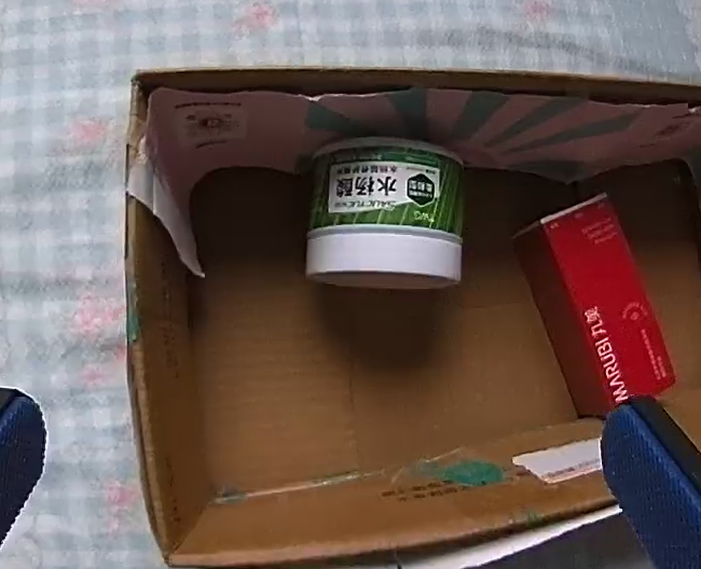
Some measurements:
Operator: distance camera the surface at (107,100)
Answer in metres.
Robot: around 0.312m
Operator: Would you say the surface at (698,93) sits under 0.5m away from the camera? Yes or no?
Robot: yes
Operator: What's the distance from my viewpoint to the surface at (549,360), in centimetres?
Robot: around 33.6cm
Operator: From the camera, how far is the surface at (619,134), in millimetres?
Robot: around 292mm
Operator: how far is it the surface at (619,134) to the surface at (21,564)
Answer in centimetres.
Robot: around 35.7cm
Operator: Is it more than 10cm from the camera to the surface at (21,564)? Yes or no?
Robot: yes
